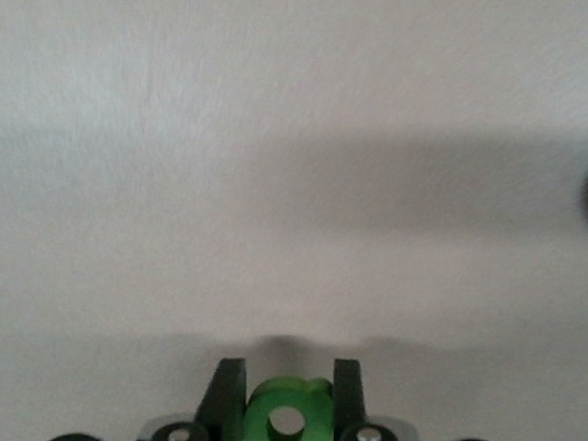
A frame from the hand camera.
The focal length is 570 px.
Along the viewing direction, how far away is the spot at pixel <340, 384>? A rough figure will do. Write numbers in words. Answer: Six inches
Quick check: how far is the green letter @ <262, 431> from the spot at pixel <559, 96>? A rough figure will do. Write numbers in words. Answer: Five inches
Let me know the depth of the green letter @ <262, 431>. A rough figure will do. Write numbers in words. Answer: Six inches
distance from camera to the spot at pixel <34, 215>? A rough figure will do. Write numbers in words. Answer: Seven inches
